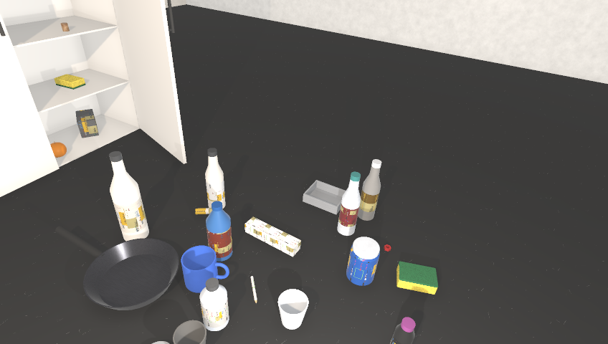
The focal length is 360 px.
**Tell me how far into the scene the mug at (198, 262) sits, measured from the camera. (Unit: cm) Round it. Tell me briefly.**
Somewhere near 104 cm.

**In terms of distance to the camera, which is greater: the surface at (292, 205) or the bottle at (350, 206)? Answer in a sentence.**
The surface at (292, 205) lies farther out.

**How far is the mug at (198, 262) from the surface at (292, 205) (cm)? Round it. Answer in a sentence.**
I get 41 cm.

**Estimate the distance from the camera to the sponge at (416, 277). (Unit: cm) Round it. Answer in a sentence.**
It's 104 cm away.

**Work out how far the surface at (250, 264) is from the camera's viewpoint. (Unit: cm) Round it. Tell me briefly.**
Roughly 108 cm from the viewpoint.

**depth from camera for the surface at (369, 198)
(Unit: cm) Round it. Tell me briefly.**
Roughly 123 cm from the viewpoint.

